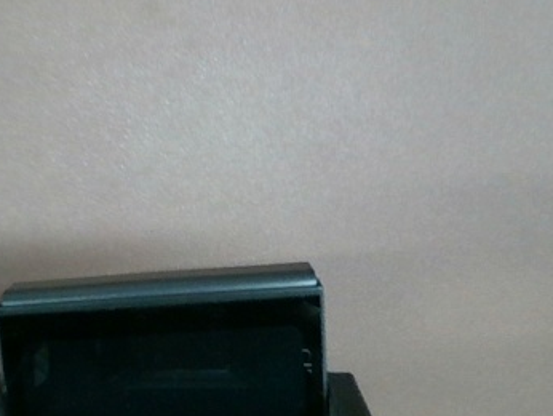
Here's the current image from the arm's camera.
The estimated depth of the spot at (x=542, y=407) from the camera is 22 cm.
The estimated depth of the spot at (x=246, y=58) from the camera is 19 cm.
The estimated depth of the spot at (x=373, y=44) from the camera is 20 cm.
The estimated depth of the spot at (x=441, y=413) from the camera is 21 cm.
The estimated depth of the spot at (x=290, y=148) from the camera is 20 cm.
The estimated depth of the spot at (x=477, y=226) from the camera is 21 cm.
